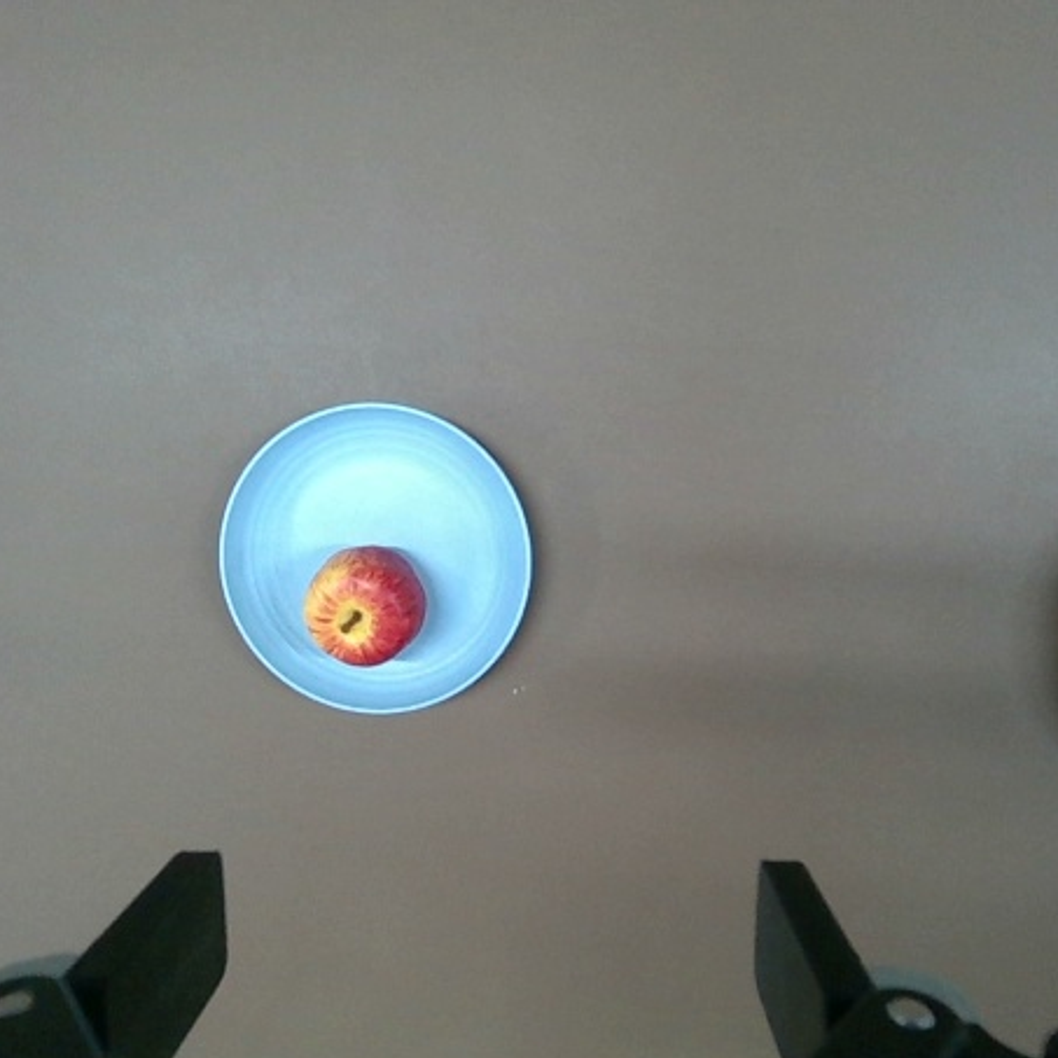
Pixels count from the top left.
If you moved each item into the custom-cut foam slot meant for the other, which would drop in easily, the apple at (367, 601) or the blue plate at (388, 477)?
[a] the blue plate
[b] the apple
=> b
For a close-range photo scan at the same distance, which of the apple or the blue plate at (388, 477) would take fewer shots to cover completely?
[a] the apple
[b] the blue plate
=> a
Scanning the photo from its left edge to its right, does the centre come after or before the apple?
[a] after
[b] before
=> a
